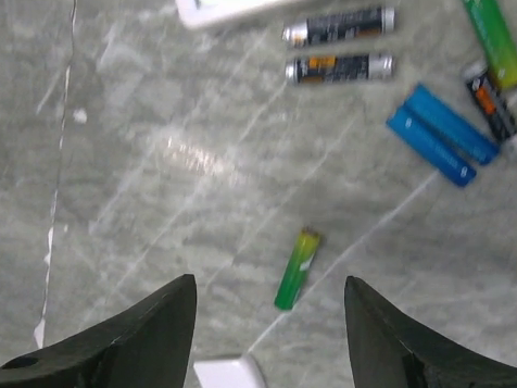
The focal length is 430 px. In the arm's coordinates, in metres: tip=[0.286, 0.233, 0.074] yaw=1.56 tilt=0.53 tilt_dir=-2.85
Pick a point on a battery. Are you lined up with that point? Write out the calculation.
Battery: at (375, 21)
Where the gripper would land: (295, 226)
Offset right in the picture: about 0.031 m
Offset up in the picture: about 0.087 m
Picture right, in the arm's axes = (cos(yaw), sin(yaw)) = (cos(1.56), sin(1.56)) = (0.011, 1.000)
Picture up, in the arm's axes = (-sin(yaw), cos(yaw)) = (-1.000, 0.011)
Move = offset right * picture right + offset up * picture up = 0.031 * (0.011, 1.000) + 0.087 * (-1.000, 0.011) = (-0.087, 0.032) m
New position = tip + move = (0.286, 0.233) + (-0.087, 0.032) = (0.199, 0.265) m
Length of the move = sqrt((-0.087)^2 + 0.032^2) = 0.093 m
Lined up (within 0.02 m)? 0.093 >= 0.02, so no
